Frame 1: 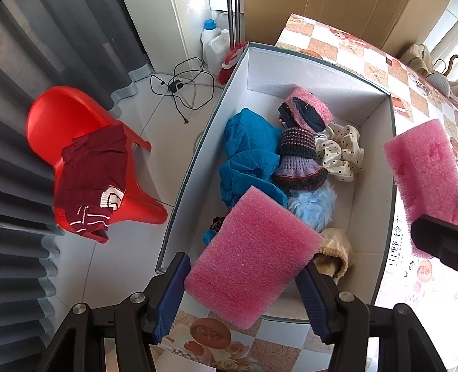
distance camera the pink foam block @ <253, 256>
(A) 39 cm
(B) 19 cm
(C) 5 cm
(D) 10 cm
D
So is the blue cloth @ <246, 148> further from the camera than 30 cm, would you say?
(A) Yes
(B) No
B
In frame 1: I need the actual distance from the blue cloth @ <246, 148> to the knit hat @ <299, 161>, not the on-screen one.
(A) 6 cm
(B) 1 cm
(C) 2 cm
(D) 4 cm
A
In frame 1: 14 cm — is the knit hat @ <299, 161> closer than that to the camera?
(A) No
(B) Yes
A
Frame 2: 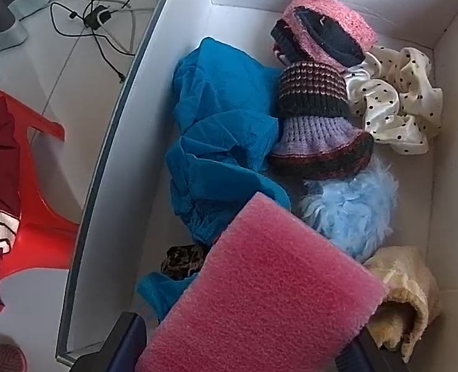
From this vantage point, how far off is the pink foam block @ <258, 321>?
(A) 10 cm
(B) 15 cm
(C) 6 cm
A
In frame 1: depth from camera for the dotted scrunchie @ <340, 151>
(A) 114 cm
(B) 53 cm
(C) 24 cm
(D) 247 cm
C
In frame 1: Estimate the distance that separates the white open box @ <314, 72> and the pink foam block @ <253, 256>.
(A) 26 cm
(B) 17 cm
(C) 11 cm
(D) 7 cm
A
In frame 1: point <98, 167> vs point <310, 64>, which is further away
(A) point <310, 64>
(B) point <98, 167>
B
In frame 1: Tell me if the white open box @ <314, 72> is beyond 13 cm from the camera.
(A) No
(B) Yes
B
